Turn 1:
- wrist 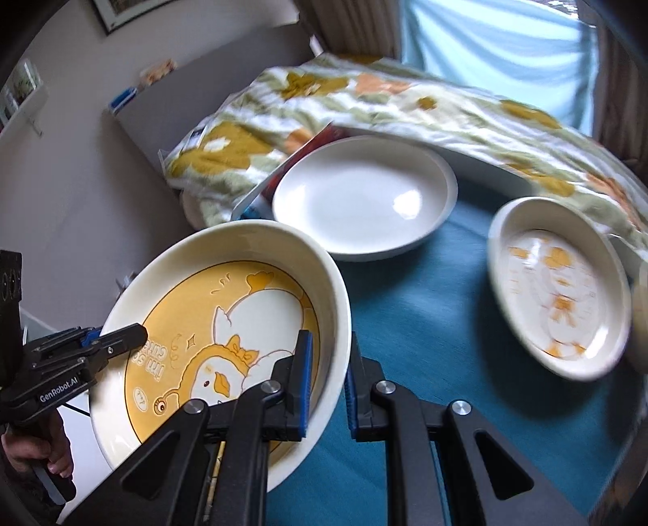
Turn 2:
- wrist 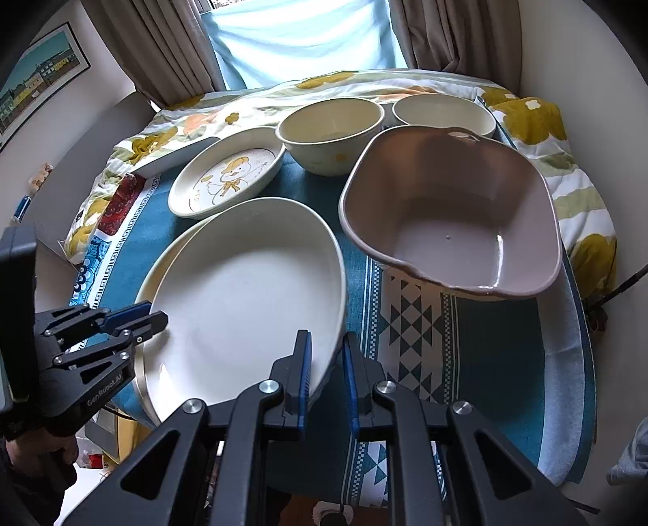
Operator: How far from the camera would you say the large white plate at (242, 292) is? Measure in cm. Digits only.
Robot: 18.0
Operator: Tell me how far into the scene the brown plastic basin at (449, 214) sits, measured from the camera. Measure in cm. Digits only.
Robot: 20.2
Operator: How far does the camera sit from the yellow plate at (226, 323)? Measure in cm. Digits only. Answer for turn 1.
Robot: 15.4
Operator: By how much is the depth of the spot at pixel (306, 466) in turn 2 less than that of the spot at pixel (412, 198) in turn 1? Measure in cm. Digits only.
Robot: 11.5
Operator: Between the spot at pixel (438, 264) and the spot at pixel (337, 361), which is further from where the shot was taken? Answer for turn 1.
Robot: spot at pixel (438, 264)
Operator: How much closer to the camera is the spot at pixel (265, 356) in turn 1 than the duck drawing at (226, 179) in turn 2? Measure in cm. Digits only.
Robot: 17.8
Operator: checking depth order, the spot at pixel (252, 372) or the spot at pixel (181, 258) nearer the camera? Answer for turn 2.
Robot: spot at pixel (252, 372)
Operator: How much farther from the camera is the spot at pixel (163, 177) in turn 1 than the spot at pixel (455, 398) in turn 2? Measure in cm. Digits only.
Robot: 68.6
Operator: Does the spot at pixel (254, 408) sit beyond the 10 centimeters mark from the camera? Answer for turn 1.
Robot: no
